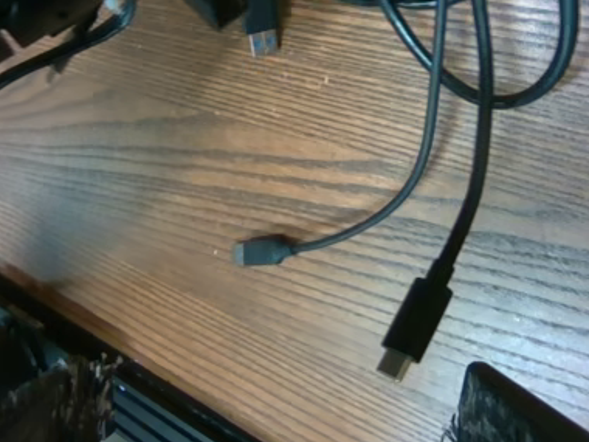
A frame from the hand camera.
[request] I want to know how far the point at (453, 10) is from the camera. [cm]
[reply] The z-distance from the camera to the point at (453, 10) is 18.9 cm.
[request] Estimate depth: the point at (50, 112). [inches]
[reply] The range from the camera to the point at (50, 112) is 13.6 in.
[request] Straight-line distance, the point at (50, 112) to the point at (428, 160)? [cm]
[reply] The 3D distance between the point at (50, 112) and the point at (428, 160) comes to 26.8 cm.
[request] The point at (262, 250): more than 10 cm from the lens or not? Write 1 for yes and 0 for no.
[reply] 1
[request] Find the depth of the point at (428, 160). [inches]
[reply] The point at (428, 160) appears at a camera distance of 8.4 in.
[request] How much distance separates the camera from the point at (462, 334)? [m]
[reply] The distance from the camera to the point at (462, 334) is 0.230 m.
